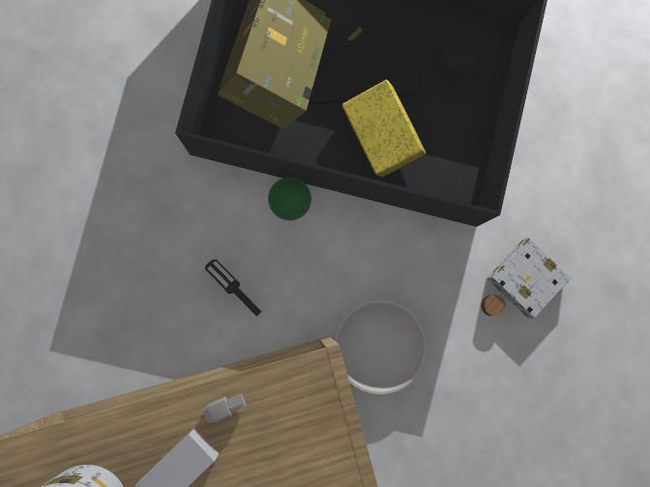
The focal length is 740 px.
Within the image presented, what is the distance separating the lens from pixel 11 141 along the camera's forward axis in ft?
3.248

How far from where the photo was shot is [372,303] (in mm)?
958

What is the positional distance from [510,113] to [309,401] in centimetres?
47.1

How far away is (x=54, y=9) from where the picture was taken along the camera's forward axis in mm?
1009

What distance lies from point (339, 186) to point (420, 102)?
0.575 feet

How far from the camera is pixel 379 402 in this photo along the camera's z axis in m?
0.974

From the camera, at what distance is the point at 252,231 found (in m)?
0.990

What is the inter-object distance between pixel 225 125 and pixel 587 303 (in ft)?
1.808

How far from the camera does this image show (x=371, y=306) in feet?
3.165

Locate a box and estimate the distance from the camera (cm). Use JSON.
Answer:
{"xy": [276, 59], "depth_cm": 90.0}

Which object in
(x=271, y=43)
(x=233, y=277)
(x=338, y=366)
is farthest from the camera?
(x=233, y=277)

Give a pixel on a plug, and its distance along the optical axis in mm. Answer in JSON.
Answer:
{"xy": [222, 408], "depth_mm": 698}

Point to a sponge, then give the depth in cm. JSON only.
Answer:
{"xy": [384, 128], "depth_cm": 95.2}

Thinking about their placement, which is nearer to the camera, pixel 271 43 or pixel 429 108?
pixel 271 43

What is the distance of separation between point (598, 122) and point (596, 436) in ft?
1.429

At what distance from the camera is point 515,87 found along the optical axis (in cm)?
95.3

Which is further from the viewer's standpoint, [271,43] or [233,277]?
[233,277]

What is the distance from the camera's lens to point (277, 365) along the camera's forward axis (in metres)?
0.716

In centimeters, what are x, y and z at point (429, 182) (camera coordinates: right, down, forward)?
(14.4, -8.4, 100.2)

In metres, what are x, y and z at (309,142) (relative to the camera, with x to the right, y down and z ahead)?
(-0.021, -0.137, 1.001)
